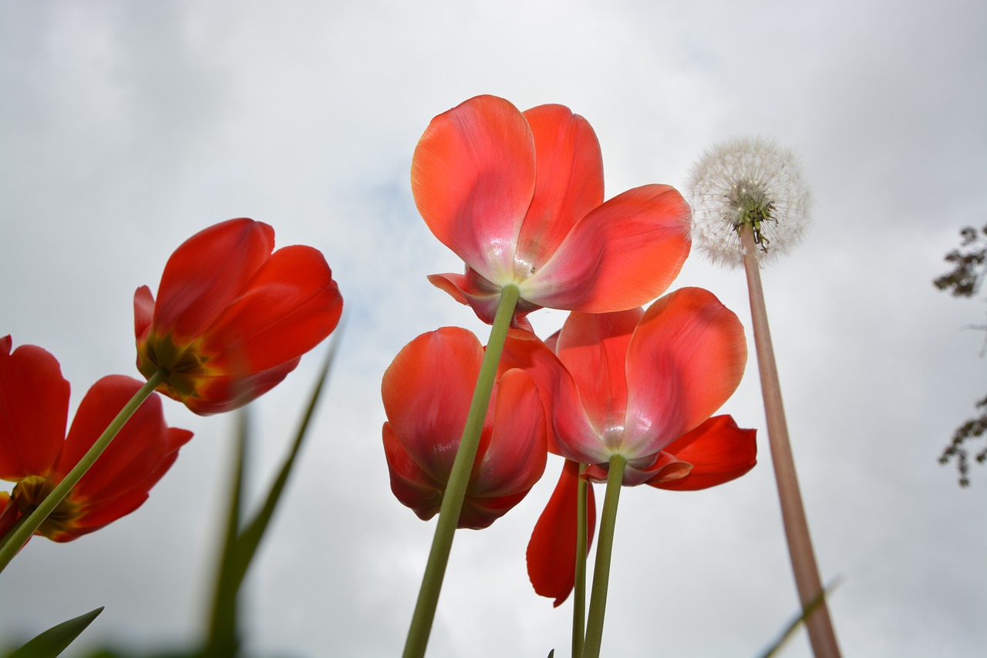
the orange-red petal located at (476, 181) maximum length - 6 centimeters
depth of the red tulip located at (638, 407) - 35 centimeters
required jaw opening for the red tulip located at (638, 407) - 9 centimeters
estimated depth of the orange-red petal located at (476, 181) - 34 centimeters
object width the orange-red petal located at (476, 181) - 4 centimeters
